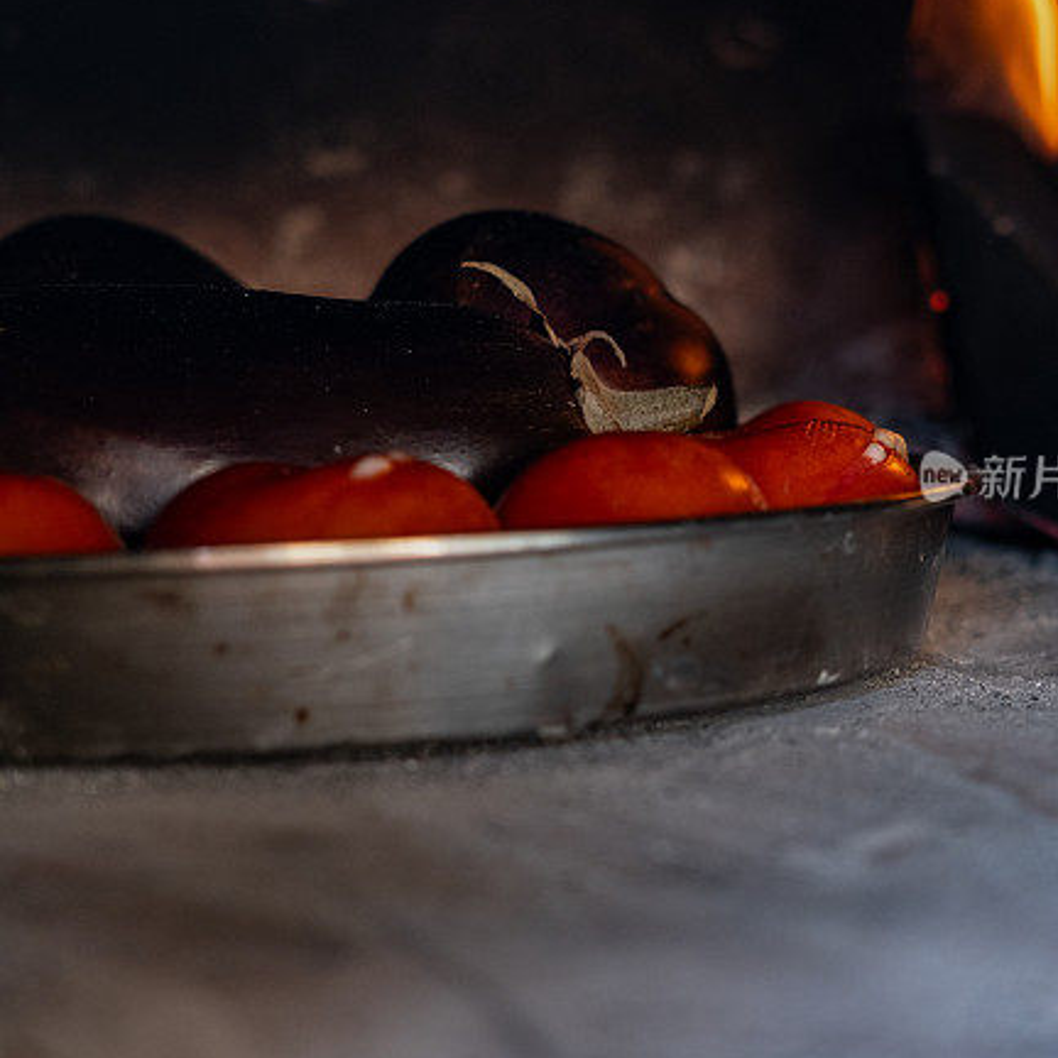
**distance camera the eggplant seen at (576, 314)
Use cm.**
70

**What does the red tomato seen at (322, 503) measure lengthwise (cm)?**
6

